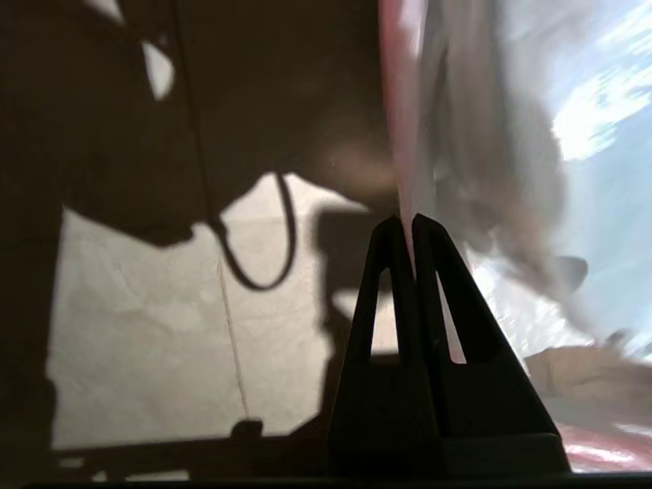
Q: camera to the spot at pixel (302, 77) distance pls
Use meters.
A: 0.35 m
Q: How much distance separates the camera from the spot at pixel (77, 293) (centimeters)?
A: 40 cm
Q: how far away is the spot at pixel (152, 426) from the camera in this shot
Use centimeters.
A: 48 cm
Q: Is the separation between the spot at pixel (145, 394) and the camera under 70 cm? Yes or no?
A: yes
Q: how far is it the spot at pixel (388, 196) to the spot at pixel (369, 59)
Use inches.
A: 5 in
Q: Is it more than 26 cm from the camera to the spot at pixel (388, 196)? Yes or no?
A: yes
